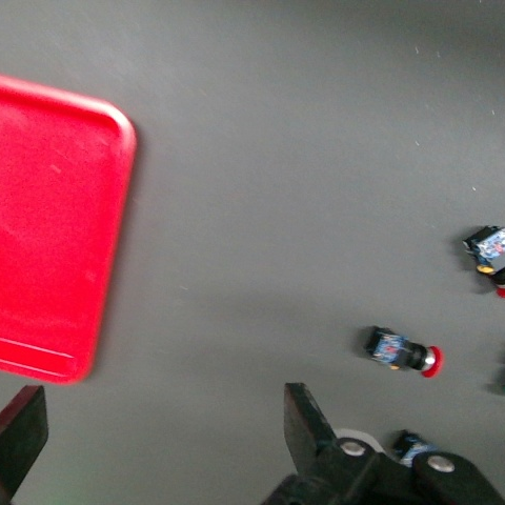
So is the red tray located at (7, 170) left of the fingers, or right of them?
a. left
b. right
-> a.
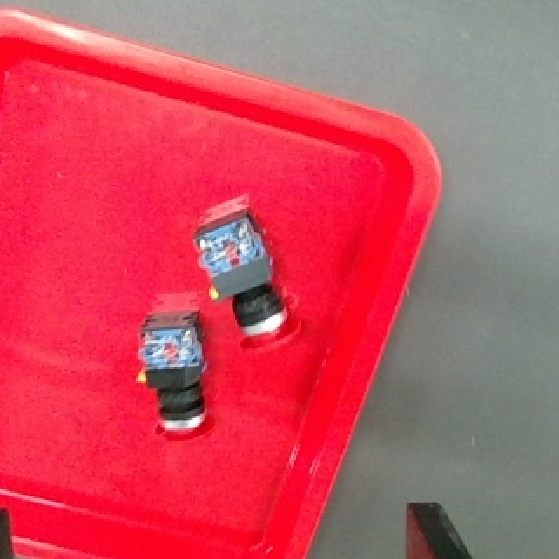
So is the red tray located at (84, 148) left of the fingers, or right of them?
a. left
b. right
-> a.
